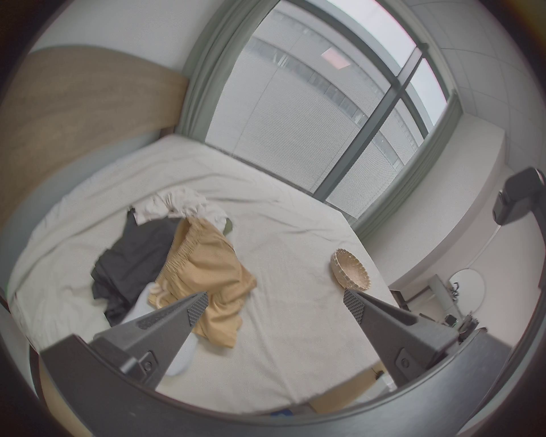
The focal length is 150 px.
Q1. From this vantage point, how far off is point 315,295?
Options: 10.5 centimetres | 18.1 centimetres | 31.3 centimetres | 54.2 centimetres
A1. 54.2 centimetres

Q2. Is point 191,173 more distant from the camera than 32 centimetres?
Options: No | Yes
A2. Yes

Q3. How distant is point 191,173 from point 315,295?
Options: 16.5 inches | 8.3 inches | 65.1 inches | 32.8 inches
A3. 32.8 inches

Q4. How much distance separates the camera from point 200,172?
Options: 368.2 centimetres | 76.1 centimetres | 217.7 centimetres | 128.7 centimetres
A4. 76.1 centimetres

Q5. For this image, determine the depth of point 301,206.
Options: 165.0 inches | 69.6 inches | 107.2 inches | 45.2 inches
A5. 45.2 inches

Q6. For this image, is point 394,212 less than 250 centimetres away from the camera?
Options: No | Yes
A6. Yes

